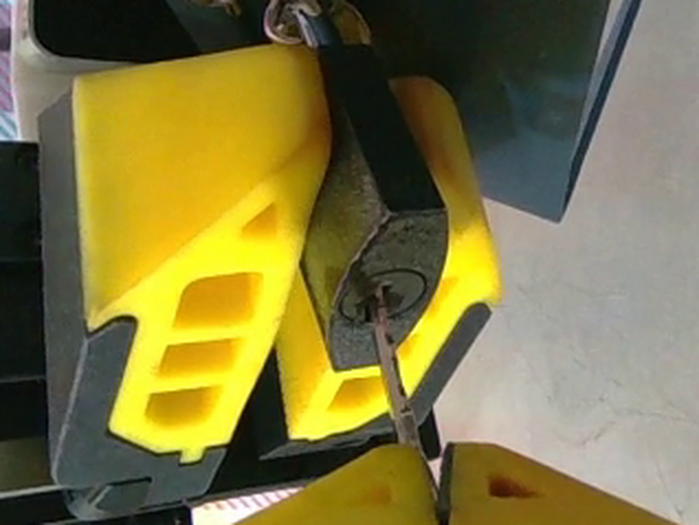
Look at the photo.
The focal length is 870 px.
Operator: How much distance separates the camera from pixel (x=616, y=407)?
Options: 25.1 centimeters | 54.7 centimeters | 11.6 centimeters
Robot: 25.1 centimeters
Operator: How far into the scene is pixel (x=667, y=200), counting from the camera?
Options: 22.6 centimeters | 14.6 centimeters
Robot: 22.6 centimeters
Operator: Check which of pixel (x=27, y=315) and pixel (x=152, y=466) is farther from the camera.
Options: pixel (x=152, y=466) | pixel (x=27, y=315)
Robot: pixel (x=27, y=315)
